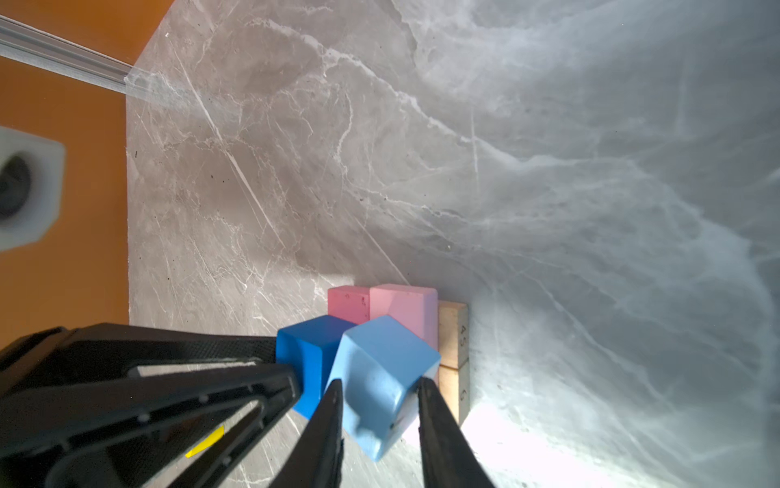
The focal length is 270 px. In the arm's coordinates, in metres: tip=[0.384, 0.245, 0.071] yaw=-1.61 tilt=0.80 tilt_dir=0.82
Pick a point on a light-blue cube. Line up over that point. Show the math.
Light-blue cube: pixel (383, 356)
Where the gripper would land: (378, 393)
Error right in the picture ≈ 0.001 m
Error up in the picture ≈ 0.011 m
Picture right, in the arm's axes = (cos(yaw), sin(yaw)) = (cos(-1.61), sin(-1.61)) = (-0.039, -0.999)
Picture up, in the arm's axes = (-sin(yaw), cos(yaw)) = (0.999, -0.039)
Move = error right · picture right + error up · picture up = 0.001 · (-0.039, -0.999) + 0.011 · (0.999, -0.039) = (0.011, -0.001) m
Target = tip + move = (0.384, 0.245) + (0.011, -0.001) = (0.395, 0.244) m
Length of the move = √(0.011² + (-0.001)²) = 0.011 m
Lined up before moving (within 0.02 m)? 0.011 < 0.02, so yes
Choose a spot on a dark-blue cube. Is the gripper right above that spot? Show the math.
Dark-blue cube: pixel (307, 341)
Where the gripper would land: (378, 393)
Error right in the picture ≈ -0.035 m
Error up in the picture ≈ 0.011 m
Picture right, in the arm's axes = (cos(yaw), sin(yaw)) = (cos(-1.61), sin(-1.61)) = (-0.039, -0.999)
Picture up, in the arm's axes = (-sin(yaw), cos(yaw)) = (0.999, -0.039)
Move = error right · picture right + error up · picture up = -0.035 · (-0.039, -0.999) + 0.011 · (0.999, -0.039) = (0.012, 0.035) m
Target = tip + move = (0.384, 0.245) + (0.012, 0.035) = (0.396, 0.280) m
Length of the move = √(0.012² + 0.035²) = 0.037 m
Lined up (within 0.02 m)? 0.037 ≥ 0.02, so no
